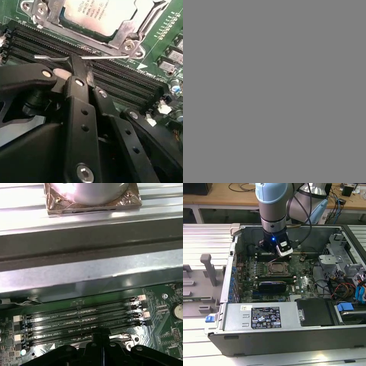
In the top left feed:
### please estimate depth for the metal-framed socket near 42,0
The camera is 5.8 in from the metal-framed socket near 42,0.

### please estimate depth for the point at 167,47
The camera is 6.8 in from the point at 167,47.

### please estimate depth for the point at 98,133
The camera is 4.2 in from the point at 98,133.

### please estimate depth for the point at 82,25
The camera is 6.1 in from the point at 82,25.

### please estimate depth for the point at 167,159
The camera is 4.0 in from the point at 167,159.

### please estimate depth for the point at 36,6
The camera is 5.9 in from the point at 36,6.

